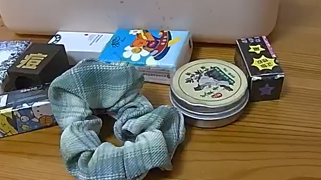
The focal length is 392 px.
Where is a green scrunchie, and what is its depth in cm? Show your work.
Location: (118, 120)
Edges: (61, 134), (176, 109)
Span in the image = sqrt((176 - 61)**2 + (134 - 109)**2) = 118 px
Actual span ~ 7.3 cm
Depth = focal length * actual span / span in the image = 392 * 7.3 / 118 = 24.3 cm
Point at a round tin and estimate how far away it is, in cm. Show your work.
Location: (210, 92)
Edges: (170, 93), (250, 93)
Span in the image = 250 - 170 = 80 px
Actual span ~ 5.2 cm
Depth = focal length * actual span / span in the image = 392 * 5.2 / 80 = 25.5 cm
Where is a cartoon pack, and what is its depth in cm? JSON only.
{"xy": [150, 52], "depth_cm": 28.7}
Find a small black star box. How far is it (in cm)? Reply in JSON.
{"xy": [260, 68], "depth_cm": 27.0}
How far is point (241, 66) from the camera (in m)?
0.289
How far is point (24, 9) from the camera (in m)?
0.322
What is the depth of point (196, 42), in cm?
32.7
